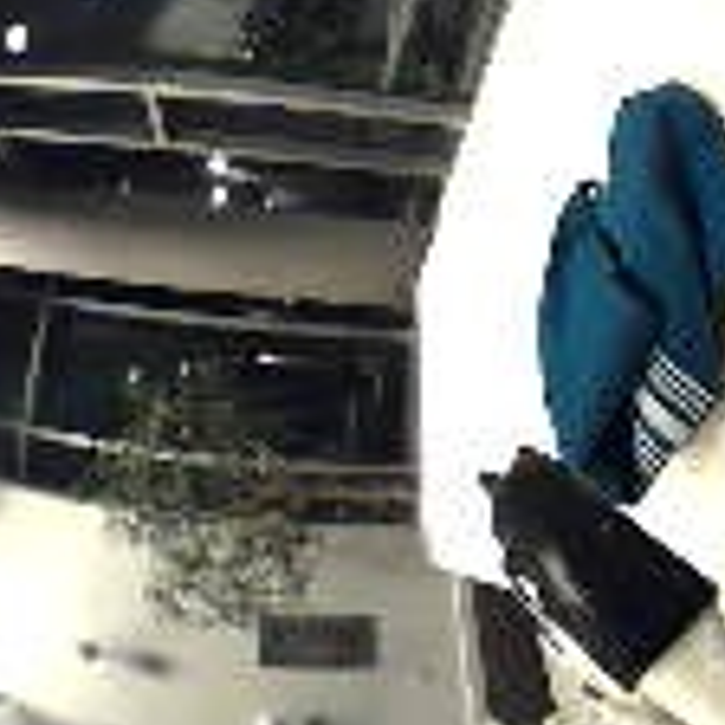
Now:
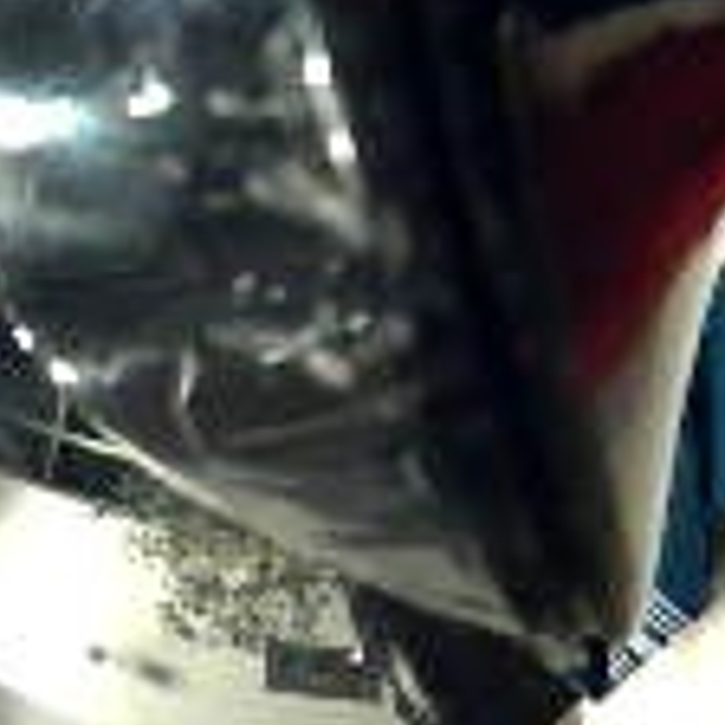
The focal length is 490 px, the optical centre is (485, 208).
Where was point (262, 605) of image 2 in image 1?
[250, 577]
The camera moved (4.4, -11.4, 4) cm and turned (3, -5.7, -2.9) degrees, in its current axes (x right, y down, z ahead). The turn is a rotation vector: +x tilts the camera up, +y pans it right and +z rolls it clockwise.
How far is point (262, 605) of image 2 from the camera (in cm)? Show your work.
Match in image 1: (250, 577)
Lens distortion: too large to triangulate
Depth ~ 180.6 cm
